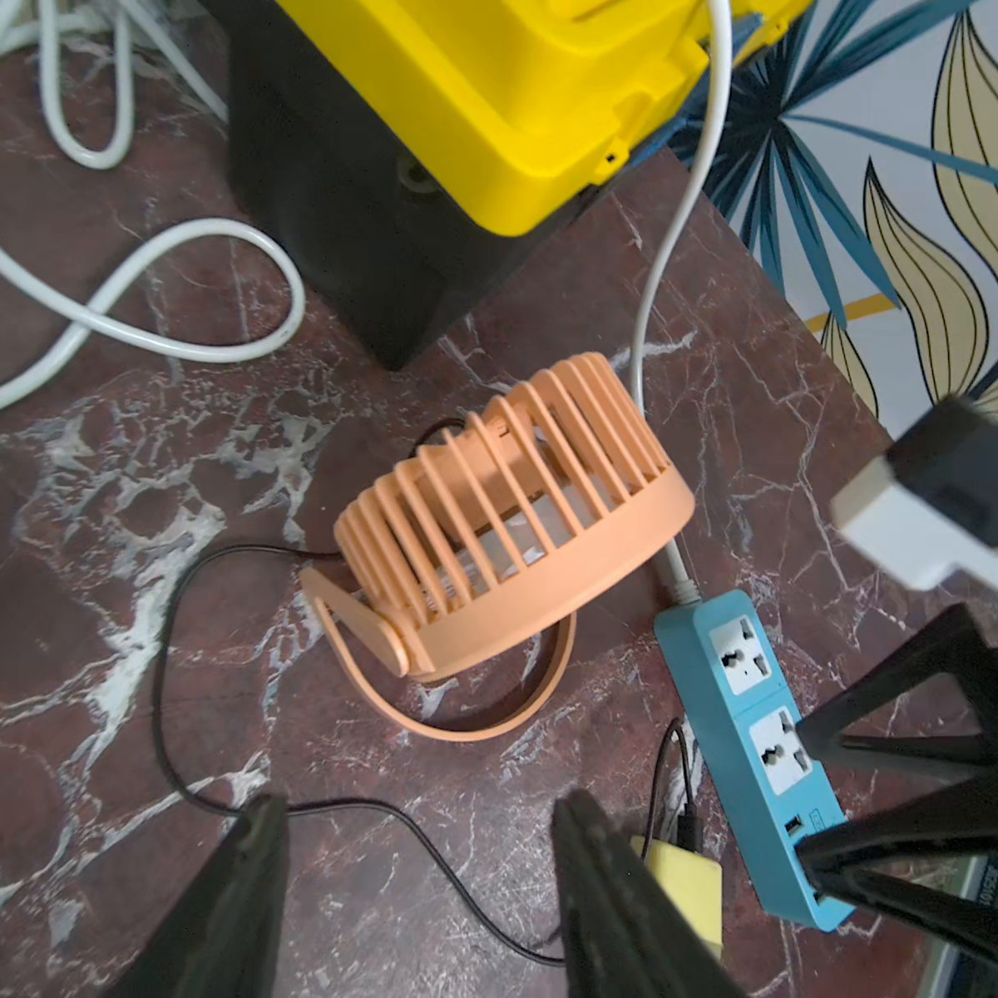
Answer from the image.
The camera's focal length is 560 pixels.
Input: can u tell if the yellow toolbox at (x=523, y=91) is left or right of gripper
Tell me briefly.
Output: From what I can see, right.
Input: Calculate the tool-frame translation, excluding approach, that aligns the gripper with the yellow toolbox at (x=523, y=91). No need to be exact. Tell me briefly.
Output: You'd move 34 mm to the right and 116 mm up.
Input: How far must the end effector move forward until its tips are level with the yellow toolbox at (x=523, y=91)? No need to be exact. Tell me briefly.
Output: About 152 mm along the axis.
